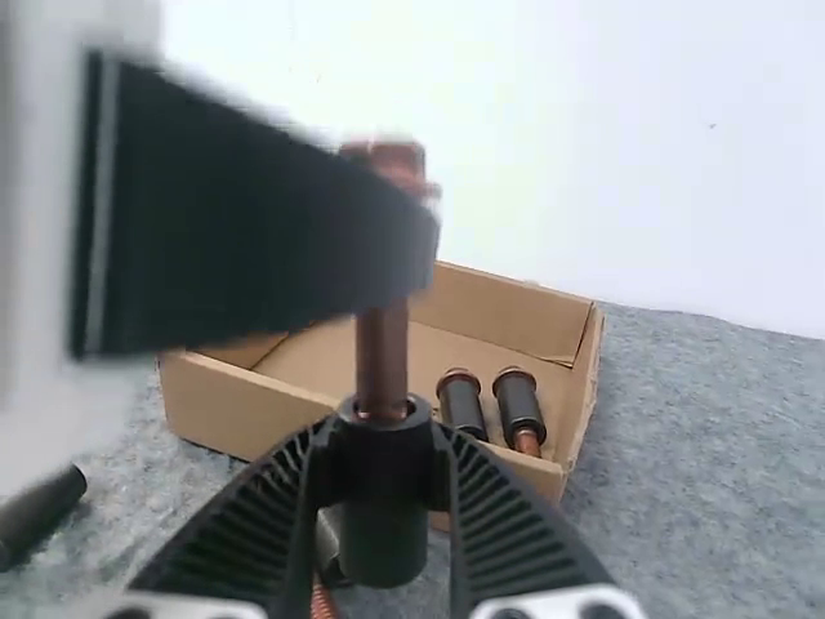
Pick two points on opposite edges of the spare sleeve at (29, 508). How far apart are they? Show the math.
True size: about 1.6 cm
Endpoints: (17, 495), (51, 532)
Size in the image = sqrt((51 - 17)^2 + (532 - 495)^2) = 50 px
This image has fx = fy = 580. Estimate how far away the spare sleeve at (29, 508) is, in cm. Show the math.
Depth = focal length * true size / size in the image = 580 * 1.6 / 50 = 18.6 cm
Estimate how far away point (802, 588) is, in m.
0.202
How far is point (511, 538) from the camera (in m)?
0.087
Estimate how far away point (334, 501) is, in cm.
11.9
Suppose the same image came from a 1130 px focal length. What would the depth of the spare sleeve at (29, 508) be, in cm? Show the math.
Depth = focal length * true size / size in the image = 1130 * 1.6 / 50 = 36.2 cm
